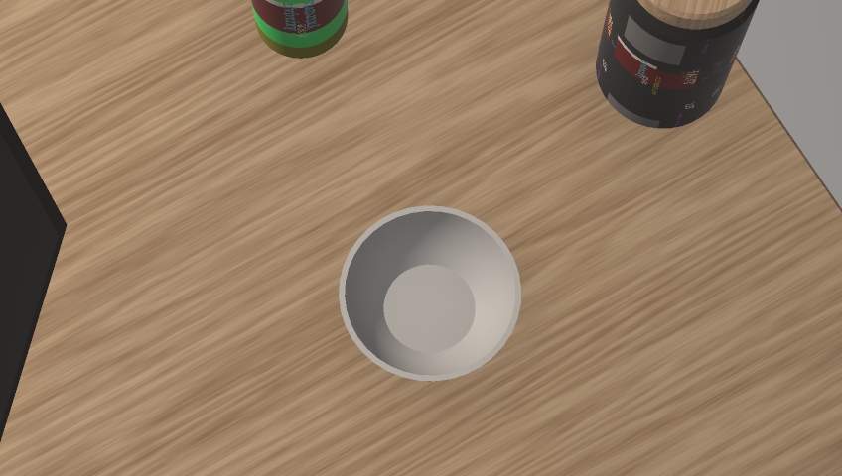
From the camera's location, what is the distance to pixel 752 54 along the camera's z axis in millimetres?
1777

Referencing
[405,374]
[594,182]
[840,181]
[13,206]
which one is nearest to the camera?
[13,206]

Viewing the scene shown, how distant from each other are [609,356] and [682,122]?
13.2 centimetres

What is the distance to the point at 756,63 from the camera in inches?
69.83

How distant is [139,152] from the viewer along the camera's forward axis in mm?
1028

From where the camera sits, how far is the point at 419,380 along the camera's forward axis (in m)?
0.957

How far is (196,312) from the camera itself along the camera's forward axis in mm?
1002

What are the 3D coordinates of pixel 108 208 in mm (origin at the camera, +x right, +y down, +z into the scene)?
(-164, -15, 1019)

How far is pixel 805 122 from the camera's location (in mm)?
1757

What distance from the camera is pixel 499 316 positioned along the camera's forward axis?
3.228ft

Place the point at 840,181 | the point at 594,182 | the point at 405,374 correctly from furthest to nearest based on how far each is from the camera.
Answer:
the point at 840,181, the point at 594,182, the point at 405,374

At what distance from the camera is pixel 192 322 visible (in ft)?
3.281

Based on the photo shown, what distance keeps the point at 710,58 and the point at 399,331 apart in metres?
0.211

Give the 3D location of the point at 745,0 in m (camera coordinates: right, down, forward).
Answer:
(0.151, -0.111, 0.902)

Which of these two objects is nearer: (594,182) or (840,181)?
(594,182)

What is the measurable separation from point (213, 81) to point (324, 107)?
0.061 meters

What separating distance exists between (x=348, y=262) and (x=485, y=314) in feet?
0.253

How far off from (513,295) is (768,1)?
2.951 ft

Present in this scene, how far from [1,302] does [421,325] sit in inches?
9.52

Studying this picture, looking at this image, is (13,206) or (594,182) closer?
(13,206)

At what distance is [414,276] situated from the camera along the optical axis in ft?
3.295

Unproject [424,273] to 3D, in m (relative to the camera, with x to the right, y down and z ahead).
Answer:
(0.002, 0.018, 1.005)

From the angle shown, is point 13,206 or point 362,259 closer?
point 13,206
